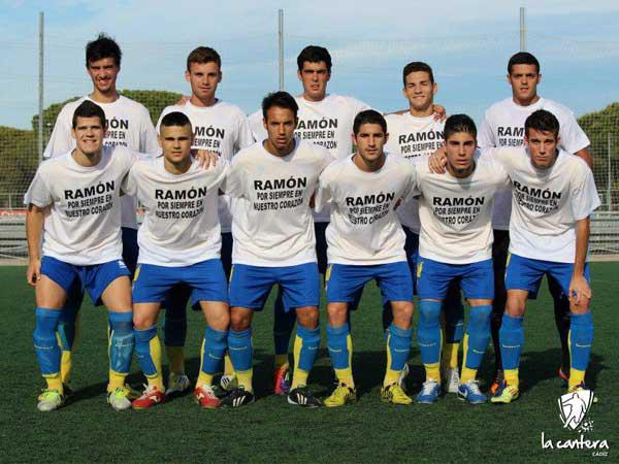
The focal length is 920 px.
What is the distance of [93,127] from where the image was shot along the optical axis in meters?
5.40

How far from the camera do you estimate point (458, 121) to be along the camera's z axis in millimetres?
5387

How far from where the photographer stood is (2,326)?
898 centimetres

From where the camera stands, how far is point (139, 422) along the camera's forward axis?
16.5 feet

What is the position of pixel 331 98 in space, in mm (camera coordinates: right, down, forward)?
(151, -909, 6277)

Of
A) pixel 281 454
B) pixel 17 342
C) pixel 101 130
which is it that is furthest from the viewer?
pixel 17 342

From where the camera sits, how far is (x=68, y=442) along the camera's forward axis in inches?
180

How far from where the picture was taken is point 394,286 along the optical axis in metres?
5.54

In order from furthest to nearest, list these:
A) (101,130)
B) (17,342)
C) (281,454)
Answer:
(17,342) → (101,130) → (281,454)

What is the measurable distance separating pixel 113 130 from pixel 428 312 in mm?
2352

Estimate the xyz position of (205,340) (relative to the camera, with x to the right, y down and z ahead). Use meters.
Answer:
(-0.62, 0.65, 5.54)

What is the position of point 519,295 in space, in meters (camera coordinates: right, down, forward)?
(1.26, 0.38, 5.54)

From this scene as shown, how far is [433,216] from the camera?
5.64 meters

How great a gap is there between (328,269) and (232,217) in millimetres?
731

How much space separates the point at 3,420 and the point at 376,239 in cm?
235

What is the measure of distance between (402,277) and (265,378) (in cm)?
143

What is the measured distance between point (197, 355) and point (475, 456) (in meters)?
3.61

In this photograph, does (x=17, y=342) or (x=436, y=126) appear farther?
(x=17, y=342)

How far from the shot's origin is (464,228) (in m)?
5.59

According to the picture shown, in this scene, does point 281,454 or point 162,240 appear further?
point 162,240

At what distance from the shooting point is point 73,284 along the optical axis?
5656 mm

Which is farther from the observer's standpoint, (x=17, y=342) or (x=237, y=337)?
(x=17, y=342)

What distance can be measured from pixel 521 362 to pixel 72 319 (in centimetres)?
325
